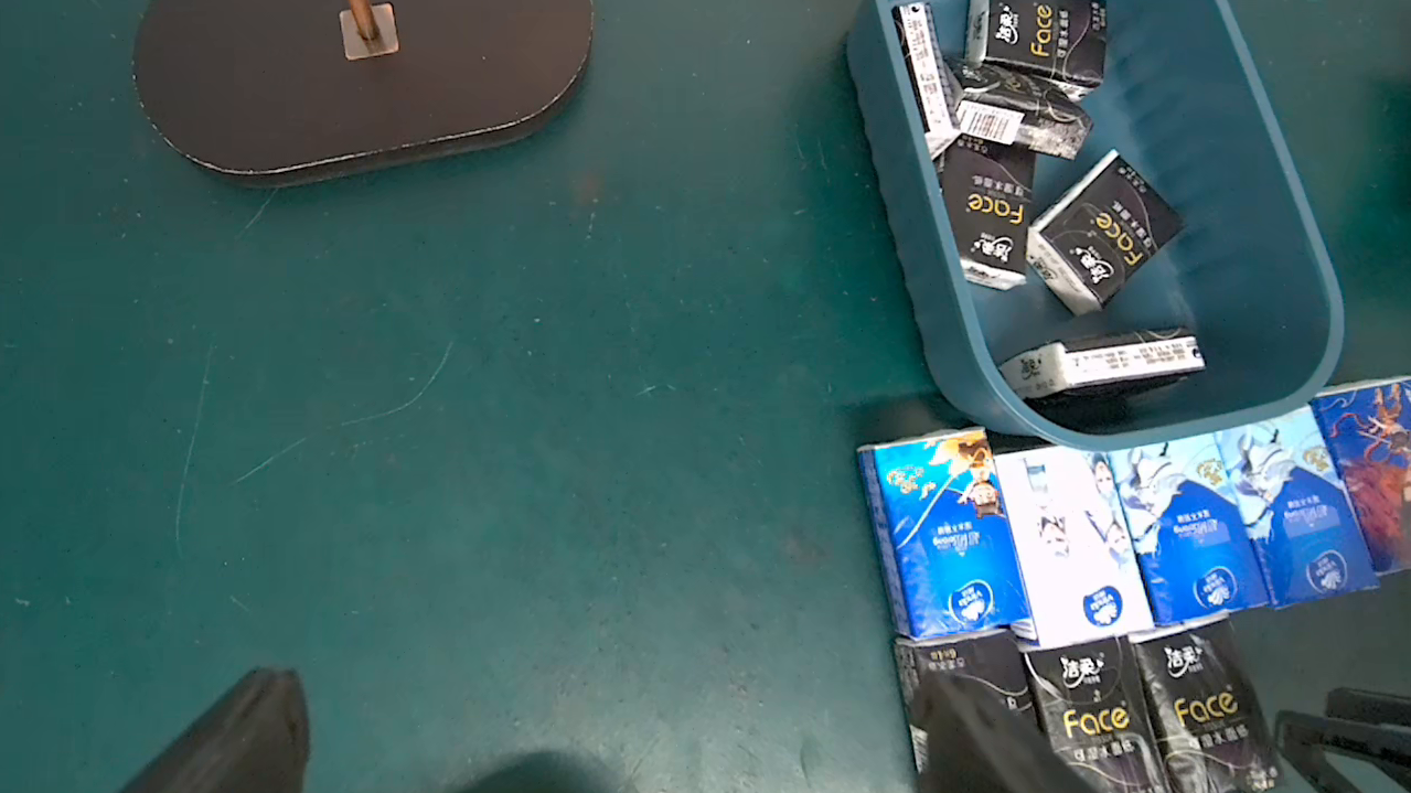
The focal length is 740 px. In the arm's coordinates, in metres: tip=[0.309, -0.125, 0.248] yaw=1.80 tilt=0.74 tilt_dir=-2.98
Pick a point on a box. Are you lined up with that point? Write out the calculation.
Box: at (942, 529)
Going straight down, the gripper lands at: (576, 583)
Offset right in the image ≈ 0.153 m
Offset up in the image ≈ 0.020 m
Image right, in the arm's axes = (cos(yaw), sin(yaw)) = (cos(1.80), sin(1.80)) = (-0.227, 0.974)
Image up, in the arm's axes = (-sin(yaw), cos(yaw)) = (-0.974, -0.227)
Move = offset right × image right + offset up × image up = 0.153 × (-0.227, 0.974) + 0.020 × (-0.974, -0.227) = (-0.054, 0.144) m
Target = tip + move = (0.309, -0.125) + (-0.054, 0.144) = (0.255, 0.019) m
Length of the move = √((-0.054)² + 0.144²) = 0.154 m
Lined up (within 0.02 m)? 0.154 ≥ 0.02, so no
